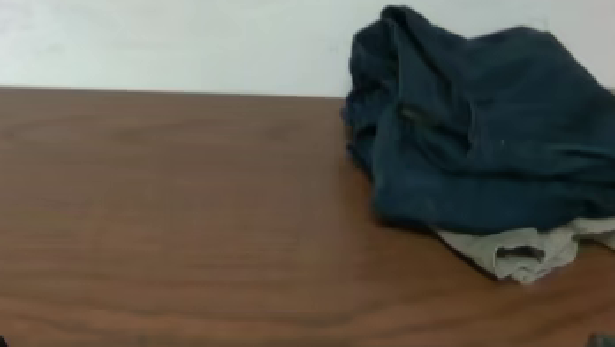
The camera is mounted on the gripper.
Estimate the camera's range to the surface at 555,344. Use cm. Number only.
33.5
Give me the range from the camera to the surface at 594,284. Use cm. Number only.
38.3
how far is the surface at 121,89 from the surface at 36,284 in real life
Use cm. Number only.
30.4
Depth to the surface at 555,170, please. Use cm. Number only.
37.8
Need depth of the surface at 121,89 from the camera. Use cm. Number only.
60.7
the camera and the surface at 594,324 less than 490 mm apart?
Yep.
